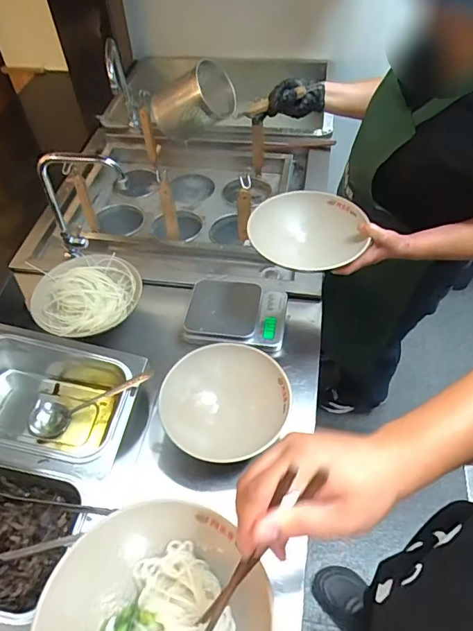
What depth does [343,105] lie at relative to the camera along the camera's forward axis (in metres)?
1.120

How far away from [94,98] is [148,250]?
2.927 ft

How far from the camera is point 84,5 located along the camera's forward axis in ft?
4.319

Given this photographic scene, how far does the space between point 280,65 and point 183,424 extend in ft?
3.621

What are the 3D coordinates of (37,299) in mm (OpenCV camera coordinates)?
(-378, -31, 897)

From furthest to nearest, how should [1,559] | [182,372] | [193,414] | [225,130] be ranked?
[225,130]
[182,372]
[193,414]
[1,559]

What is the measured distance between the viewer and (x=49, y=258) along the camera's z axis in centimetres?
108.0

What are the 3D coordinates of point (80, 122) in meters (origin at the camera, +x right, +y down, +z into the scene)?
(-0.578, -0.718, 1.753)

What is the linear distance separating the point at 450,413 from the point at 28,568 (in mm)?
516

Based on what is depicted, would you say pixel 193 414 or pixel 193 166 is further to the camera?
pixel 193 166

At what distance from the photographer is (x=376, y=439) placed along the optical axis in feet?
1.284

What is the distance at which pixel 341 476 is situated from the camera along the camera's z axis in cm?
33.6

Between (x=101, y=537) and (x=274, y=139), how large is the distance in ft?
3.938

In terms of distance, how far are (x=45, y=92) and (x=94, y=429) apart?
135.7 centimetres

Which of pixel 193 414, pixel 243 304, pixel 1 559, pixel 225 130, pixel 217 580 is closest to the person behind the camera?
pixel 217 580

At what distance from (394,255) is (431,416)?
0.490 m

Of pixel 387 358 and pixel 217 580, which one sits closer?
pixel 217 580

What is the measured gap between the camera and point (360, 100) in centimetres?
109.5

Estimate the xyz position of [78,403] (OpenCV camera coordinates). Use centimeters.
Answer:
(-25.8, 14.4, 76.8)

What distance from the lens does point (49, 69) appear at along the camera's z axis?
5.008ft

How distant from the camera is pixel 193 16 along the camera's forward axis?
1.323m

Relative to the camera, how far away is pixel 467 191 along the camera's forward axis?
0.846 metres

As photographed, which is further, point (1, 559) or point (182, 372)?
point (182, 372)
